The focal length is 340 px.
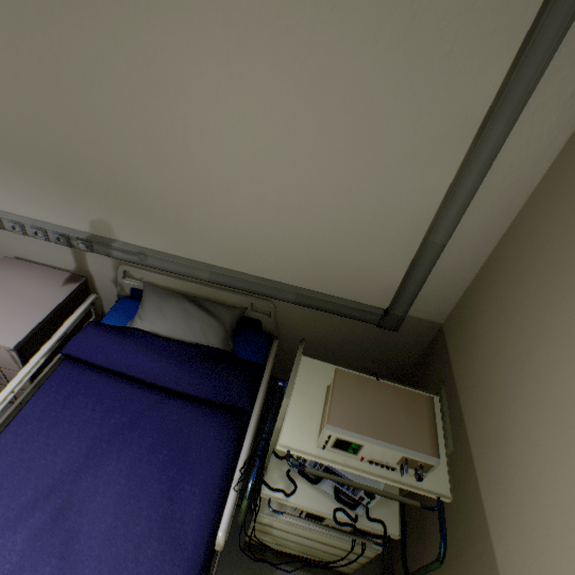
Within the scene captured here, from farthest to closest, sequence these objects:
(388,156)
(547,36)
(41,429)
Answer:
1. (41,429)
2. (388,156)
3. (547,36)

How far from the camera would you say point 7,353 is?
1790mm

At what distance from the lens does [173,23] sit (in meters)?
1.23

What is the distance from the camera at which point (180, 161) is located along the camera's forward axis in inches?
62.1

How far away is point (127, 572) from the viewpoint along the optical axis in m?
1.26

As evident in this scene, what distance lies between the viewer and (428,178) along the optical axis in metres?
1.40

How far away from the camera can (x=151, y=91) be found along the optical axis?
55.3 inches

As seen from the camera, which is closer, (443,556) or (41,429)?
(443,556)

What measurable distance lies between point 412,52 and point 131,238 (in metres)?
1.63

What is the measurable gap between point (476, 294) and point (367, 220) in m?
0.65

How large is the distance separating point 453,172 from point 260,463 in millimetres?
1351

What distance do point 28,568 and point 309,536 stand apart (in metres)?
1.02

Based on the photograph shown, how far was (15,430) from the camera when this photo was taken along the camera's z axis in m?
1.52

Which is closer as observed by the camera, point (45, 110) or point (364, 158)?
point (364, 158)

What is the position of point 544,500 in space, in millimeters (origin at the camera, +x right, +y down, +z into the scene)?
(751, 617, 972)

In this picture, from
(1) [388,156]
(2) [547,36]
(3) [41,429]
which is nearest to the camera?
(2) [547,36]

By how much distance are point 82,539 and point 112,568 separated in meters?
0.15

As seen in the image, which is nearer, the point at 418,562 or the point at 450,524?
the point at 450,524

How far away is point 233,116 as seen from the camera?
55.2 inches

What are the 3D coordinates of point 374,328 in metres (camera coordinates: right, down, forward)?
(0.53, 0.25, 2.03)

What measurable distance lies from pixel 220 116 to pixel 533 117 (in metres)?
1.21

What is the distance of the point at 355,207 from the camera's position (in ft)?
5.10

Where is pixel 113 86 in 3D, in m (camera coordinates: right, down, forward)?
(-0.72, -0.84, 1.42)
